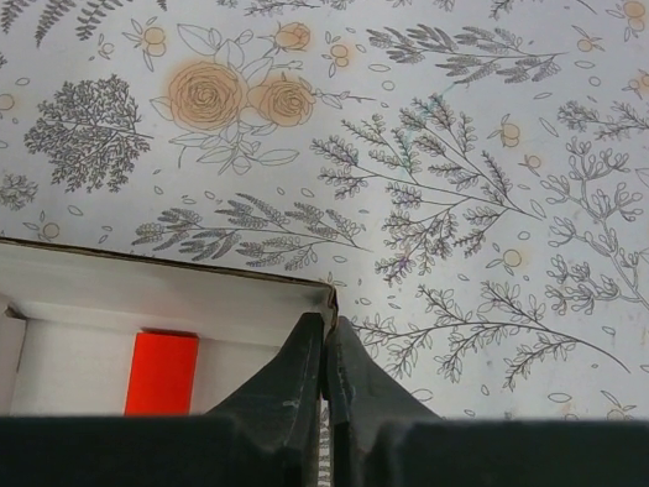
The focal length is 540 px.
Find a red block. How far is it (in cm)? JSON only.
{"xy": [163, 352], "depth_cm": 22.2}
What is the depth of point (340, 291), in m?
0.256
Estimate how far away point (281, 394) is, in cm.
8.8
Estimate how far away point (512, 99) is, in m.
0.288
